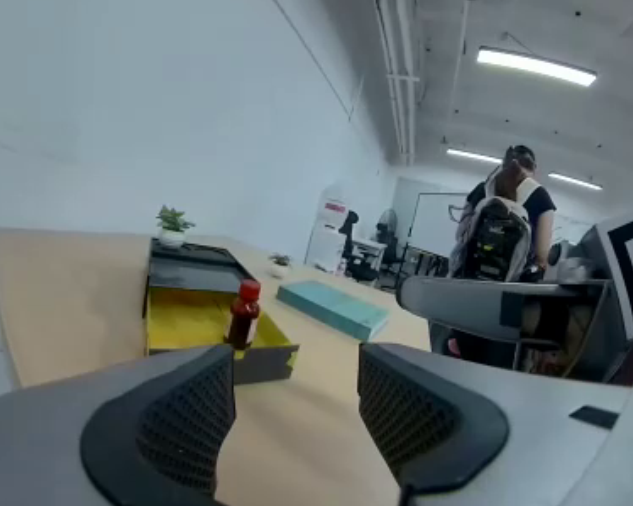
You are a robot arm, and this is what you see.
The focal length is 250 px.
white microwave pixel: not visible
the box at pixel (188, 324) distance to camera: 40.4 cm
